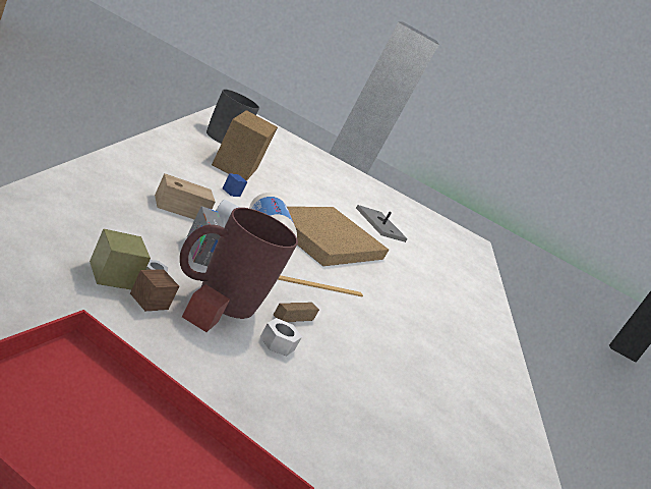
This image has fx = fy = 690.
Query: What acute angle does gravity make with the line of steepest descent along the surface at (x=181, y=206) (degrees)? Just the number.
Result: 0
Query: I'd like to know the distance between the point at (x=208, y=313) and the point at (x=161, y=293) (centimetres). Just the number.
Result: 5
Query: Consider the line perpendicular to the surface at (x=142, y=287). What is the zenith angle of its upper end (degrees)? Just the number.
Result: 90
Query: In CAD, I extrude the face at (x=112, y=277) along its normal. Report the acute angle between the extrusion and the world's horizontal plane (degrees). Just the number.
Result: 0
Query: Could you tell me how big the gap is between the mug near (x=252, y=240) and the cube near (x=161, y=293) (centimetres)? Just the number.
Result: 2
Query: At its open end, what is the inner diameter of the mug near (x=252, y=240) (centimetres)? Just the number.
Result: 8
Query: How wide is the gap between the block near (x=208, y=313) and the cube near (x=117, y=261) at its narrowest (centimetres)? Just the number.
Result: 6
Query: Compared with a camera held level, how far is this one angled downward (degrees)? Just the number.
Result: 19
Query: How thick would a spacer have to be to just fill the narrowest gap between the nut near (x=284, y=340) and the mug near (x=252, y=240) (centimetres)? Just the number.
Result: 3
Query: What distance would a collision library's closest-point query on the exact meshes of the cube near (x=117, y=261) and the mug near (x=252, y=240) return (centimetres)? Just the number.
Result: 4
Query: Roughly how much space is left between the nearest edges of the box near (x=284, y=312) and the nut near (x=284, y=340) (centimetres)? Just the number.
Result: 3
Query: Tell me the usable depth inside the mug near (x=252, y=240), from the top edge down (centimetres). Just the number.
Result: 10
